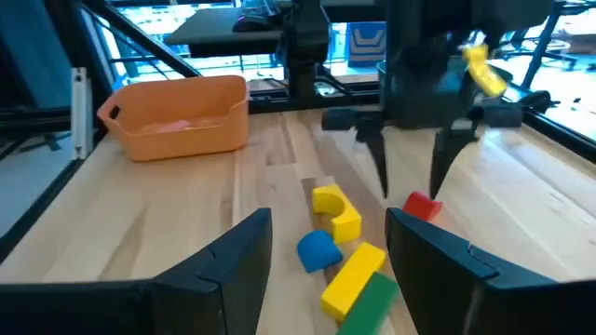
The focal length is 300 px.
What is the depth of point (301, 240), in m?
0.297
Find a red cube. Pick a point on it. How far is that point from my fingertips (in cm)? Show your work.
Where the fingertips would meet: pixel (333, 219), depth: about 10.9 cm
Red cube: pixel (422, 205), depth: about 33.6 cm
Forward = object depth - fingertip depth = 33.6 - 10.9 = 22.7 cm
Right of the fingertips: about 12.1 cm
Down from the fingertips: about 2.3 cm
Distance = sqrt(forward^2 + right^2 + down^2) = sqrt(22.7^2 + 12.1^2 + 2.3^2) = 25.8 cm
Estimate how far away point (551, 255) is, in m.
0.294
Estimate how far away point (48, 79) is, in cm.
224.4
